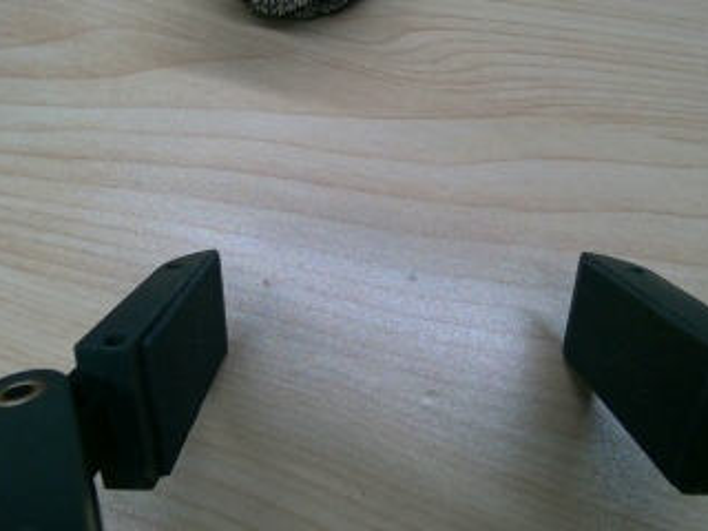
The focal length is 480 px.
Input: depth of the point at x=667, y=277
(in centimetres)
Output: 11.1
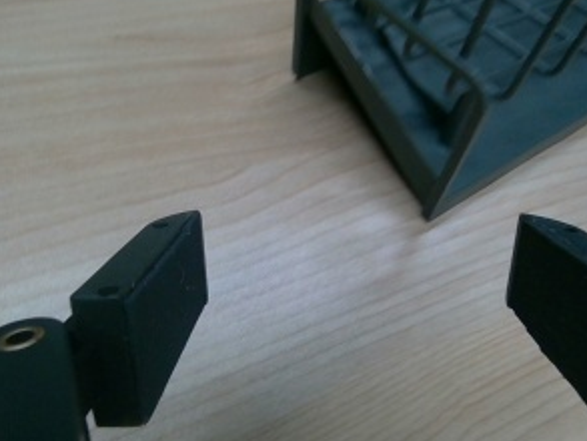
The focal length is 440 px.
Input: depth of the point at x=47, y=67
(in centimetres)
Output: 19.5
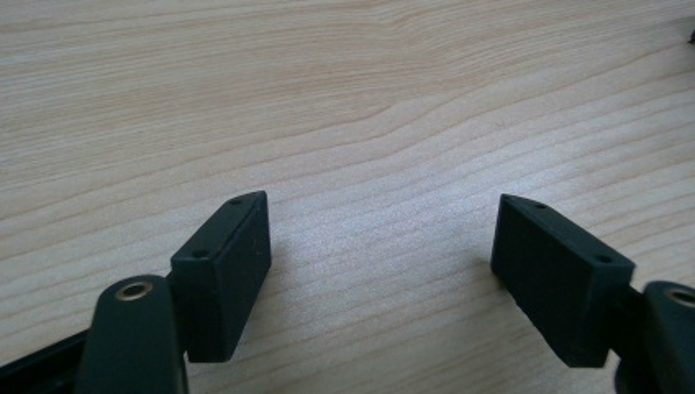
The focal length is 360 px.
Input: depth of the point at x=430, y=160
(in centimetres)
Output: 13.0
